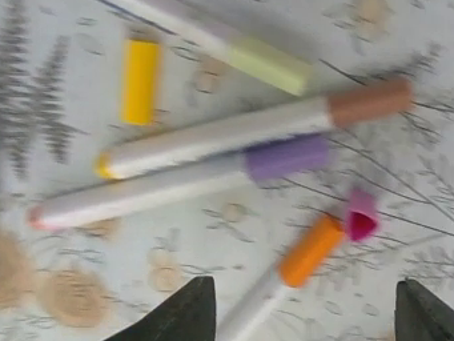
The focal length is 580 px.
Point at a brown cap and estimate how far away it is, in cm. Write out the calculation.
Pixel: (358, 105)
Edge pixels: (329, 113), (411, 92)
Apparent size = √((411 − 329)² + (113 − 92)²) = 85 px
True size ≈ 3.0 cm
Distance = focal length × true size / apparent size = 580 × 3.0 / 85 = 20.5 cm
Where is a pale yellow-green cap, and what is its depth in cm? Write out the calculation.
Pixel: (257, 59)
Edge pixels: (229, 46), (308, 82)
Apparent size = √((308 − 229)² + (82 − 46)²) = 87 px
True size ≈ 3.1 cm
Distance = focal length × true size / apparent size = 580 × 3.1 / 87 = 20.7 cm
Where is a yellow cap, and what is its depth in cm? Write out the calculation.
Pixel: (143, 49)
Edge pixels: (134, 124), (144, 39)
Apparent size = √((144 − 134)² + (124 − 39)²) = 86 px
True size ≈ 3.1 cm
Distance = focal length × true size / apparent size = 580 × 3.1 / 86 = 20.9 cm
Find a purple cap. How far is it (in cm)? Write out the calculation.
Pixel: (280, 159)
Edge pixels: (246, 166), (329, 148)
Apparent size = √((329 − 246)² + (166 − 148)²) = 85 px
True size ≈ 3.2 cm
Distance = focal length × true size / apparent size = 580 × 3.2 / 85 = 21.8 cm
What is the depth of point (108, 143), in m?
0.23
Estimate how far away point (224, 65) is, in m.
0.22
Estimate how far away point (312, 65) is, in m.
0.21
